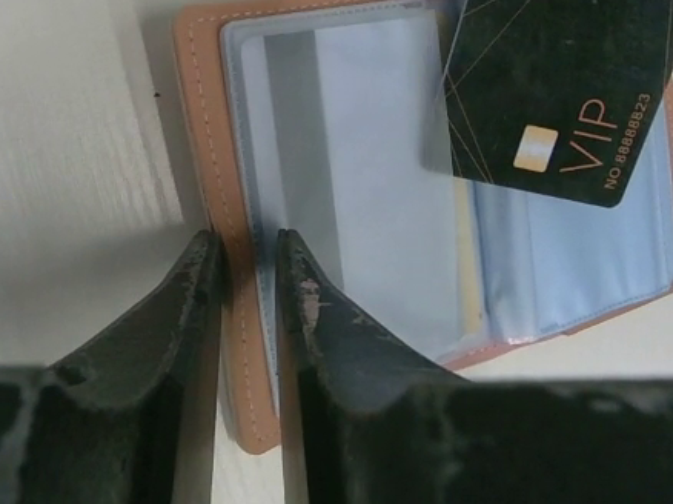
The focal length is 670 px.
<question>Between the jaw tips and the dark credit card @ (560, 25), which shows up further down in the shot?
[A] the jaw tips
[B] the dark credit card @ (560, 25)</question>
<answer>A</answer>
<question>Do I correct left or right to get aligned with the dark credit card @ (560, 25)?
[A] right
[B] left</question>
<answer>A</answer>
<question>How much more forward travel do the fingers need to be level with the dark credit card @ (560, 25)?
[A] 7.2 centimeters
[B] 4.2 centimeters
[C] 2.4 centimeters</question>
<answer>B</answer>
